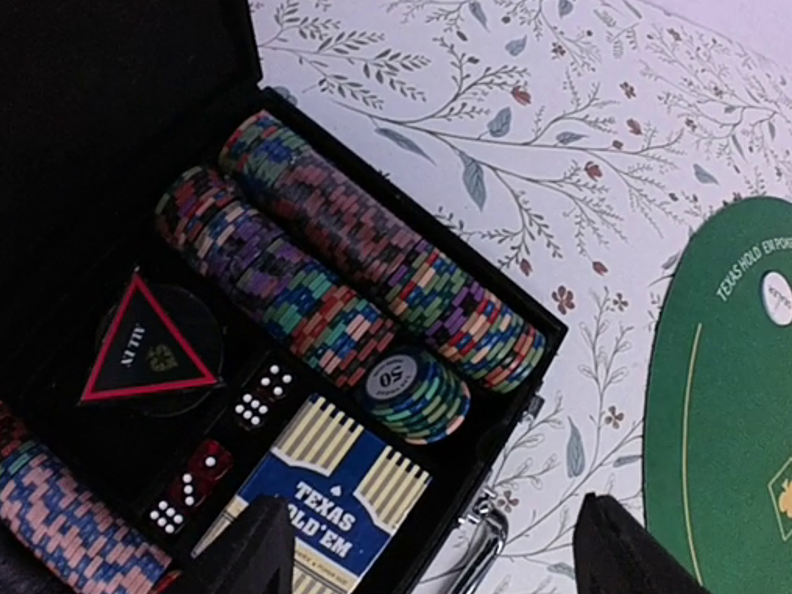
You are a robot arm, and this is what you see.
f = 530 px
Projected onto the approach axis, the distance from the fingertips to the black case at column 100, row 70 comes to 0.126 meters.
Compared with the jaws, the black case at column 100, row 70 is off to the left.
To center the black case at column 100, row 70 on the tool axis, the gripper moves 0.133 meters left and 0.078 meters up.
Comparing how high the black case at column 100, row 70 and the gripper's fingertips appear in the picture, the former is higher.
